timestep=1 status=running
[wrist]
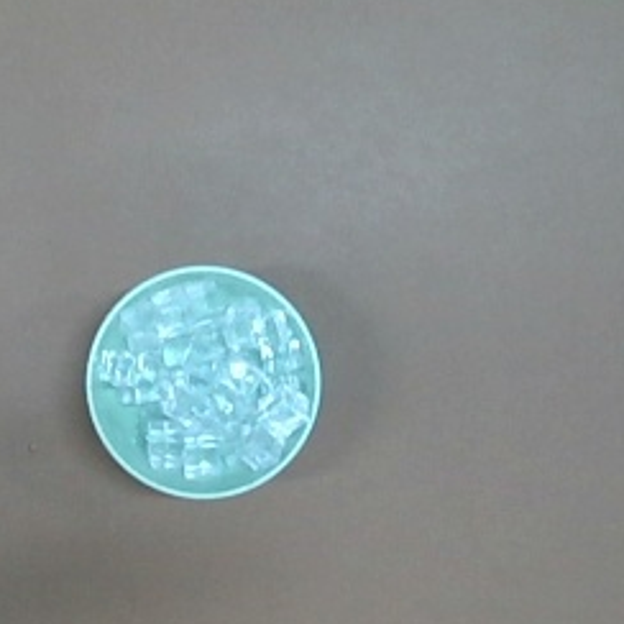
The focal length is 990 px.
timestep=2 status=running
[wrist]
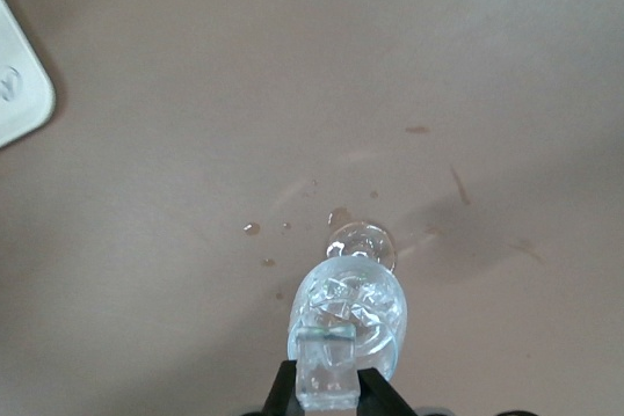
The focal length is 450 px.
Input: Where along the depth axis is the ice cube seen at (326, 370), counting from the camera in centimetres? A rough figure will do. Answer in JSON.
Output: {"value_cm": 14}
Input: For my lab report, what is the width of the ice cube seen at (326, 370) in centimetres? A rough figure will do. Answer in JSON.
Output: {"value_cm": 2}
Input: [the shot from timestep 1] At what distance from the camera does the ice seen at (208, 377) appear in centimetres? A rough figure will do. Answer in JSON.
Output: {"value_cm": 58}
